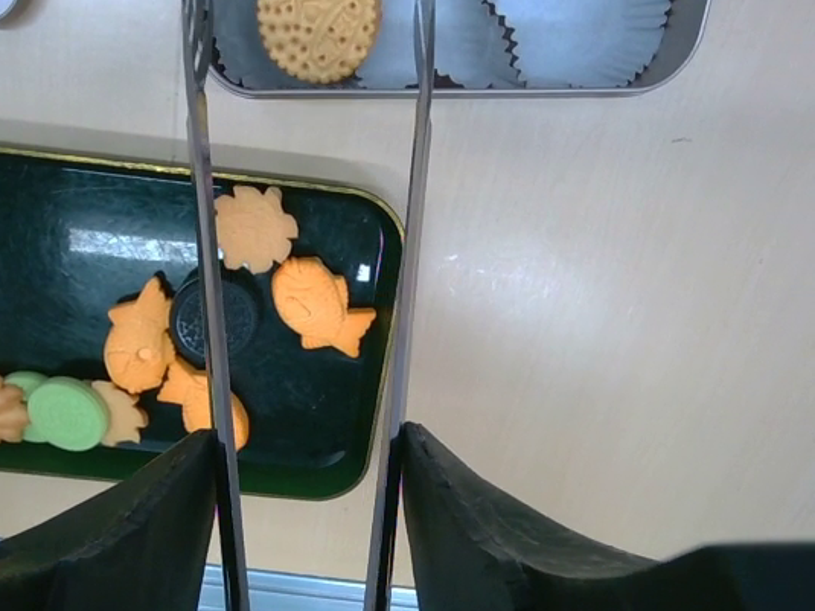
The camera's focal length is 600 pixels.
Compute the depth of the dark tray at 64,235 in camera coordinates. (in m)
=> 0.299 metres, roughly.
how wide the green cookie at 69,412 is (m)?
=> I'd say 0.043 metres.
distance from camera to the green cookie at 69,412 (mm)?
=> Depth: 324 millimetres.
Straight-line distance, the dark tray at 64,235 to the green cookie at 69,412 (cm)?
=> Just about 9.4 centimetres.
